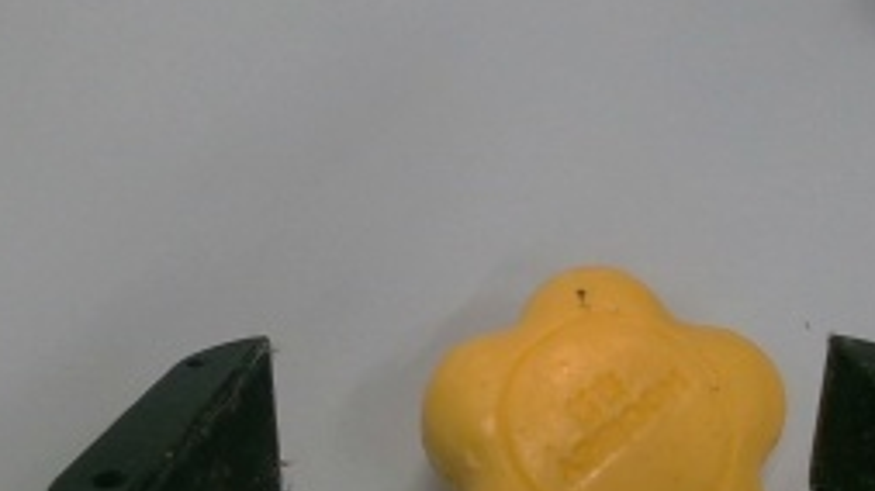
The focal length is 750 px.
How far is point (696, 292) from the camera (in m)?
0.17
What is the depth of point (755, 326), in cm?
16.8
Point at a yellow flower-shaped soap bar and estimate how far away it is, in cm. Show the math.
Position in the image: (603, 416)
Edges: (428, 452), (777, 433)
Size in the image = √((777 − 428)² + (452 − 433)²) = 350 px
Physical size ≈ 6.0 cm
Distance = focal length × physical size / size in the image = 750 × 6.0 / 350 = 12.9 cm
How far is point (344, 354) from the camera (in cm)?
16.5
